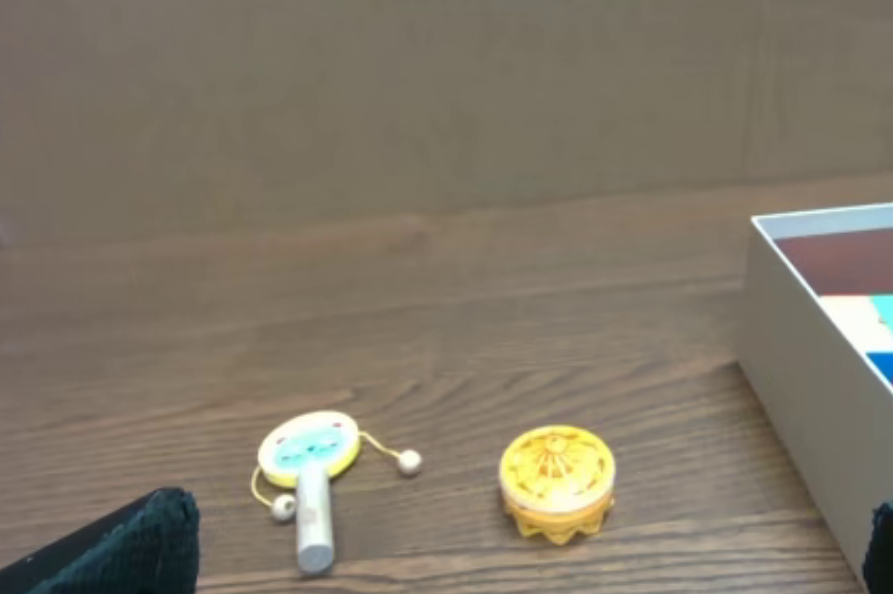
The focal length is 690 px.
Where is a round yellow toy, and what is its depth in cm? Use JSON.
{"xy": [557, 468], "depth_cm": 30.6}
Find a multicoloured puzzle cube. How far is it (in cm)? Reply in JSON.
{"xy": [885, 322], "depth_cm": 33.7}
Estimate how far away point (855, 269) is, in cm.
37.2
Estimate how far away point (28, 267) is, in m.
0.57
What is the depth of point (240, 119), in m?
0.57
